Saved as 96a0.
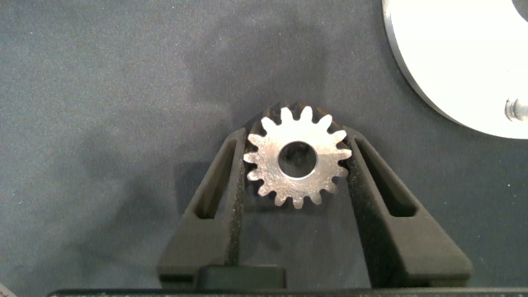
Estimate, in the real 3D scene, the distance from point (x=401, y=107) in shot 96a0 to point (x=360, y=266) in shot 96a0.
8.7 centimeters

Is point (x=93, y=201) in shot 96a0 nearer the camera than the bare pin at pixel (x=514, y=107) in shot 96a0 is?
no

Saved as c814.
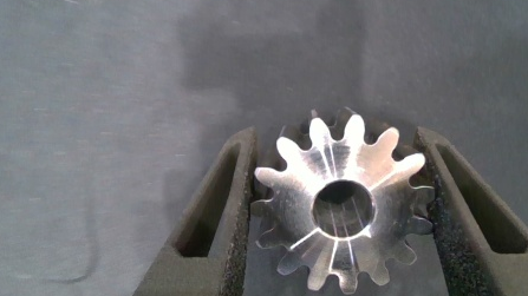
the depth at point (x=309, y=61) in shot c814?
13.3 centimeters

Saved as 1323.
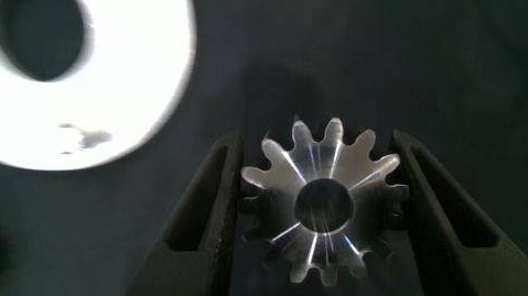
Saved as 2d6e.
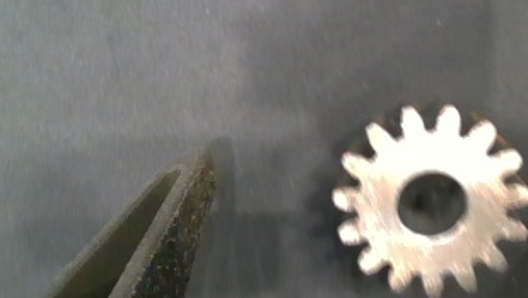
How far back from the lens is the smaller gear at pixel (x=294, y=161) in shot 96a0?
11.7 centimeters

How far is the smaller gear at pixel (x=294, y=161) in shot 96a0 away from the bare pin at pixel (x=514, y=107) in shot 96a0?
9.6 centimeters

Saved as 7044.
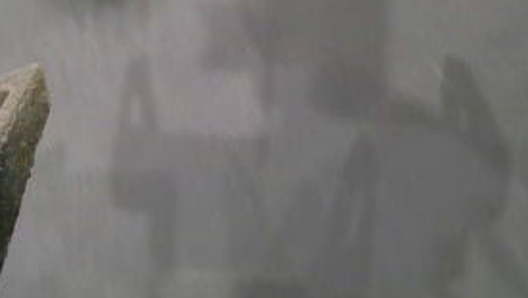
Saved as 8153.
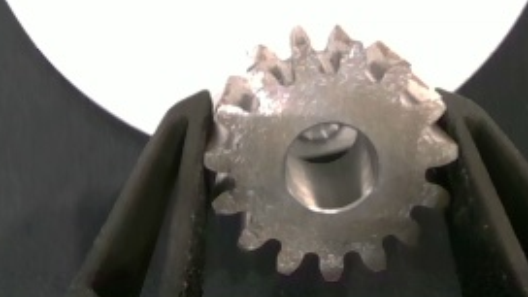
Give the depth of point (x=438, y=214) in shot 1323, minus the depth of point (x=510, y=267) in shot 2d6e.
-5.2 centimeters

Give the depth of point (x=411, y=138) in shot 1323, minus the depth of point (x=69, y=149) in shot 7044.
-11.2 centimeters

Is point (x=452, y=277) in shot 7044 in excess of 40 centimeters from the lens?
no

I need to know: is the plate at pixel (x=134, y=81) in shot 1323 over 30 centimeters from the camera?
no

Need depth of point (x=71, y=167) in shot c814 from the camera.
14.6 centimeters

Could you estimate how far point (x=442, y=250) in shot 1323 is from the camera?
7.8 centimeters

